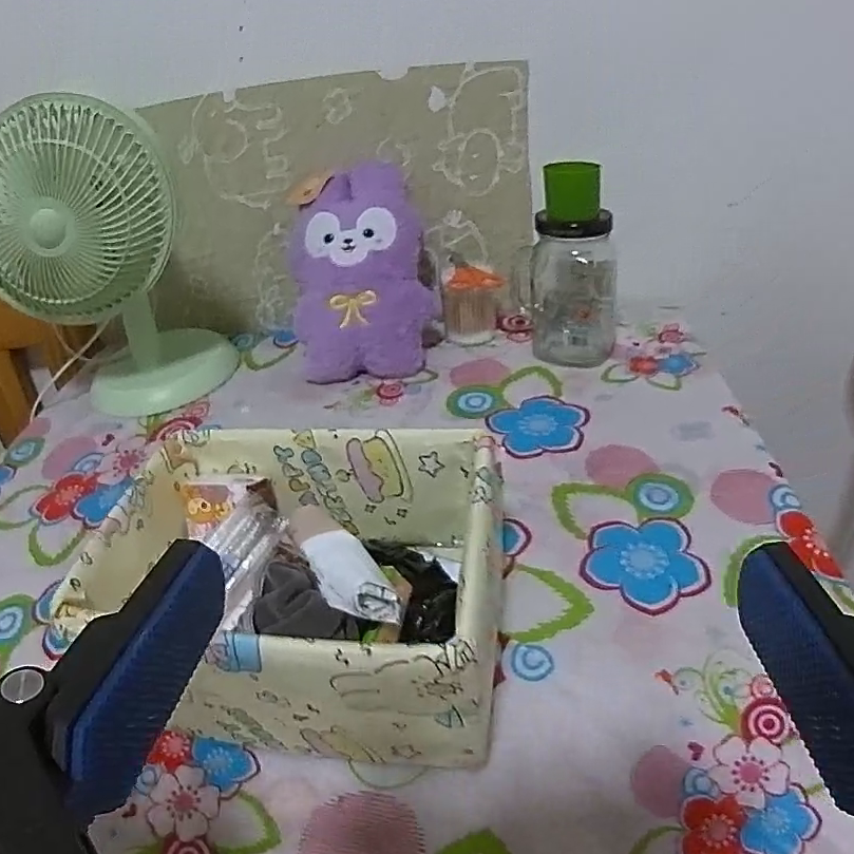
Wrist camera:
**What does the purple plush toy measure across (centimetres)?**
12

**Which of the green desk fan and the small orange-lidded cup is at the front, depth-wise?**
green desk fan

**Please tell me the depth of the green lid as seen from the camera. Answer in centimetres.**
55

**Is it the purple plush toy or the yellow cartoon-print fabric box that's closer to the camera?**
yellow cartoon-print fabric box

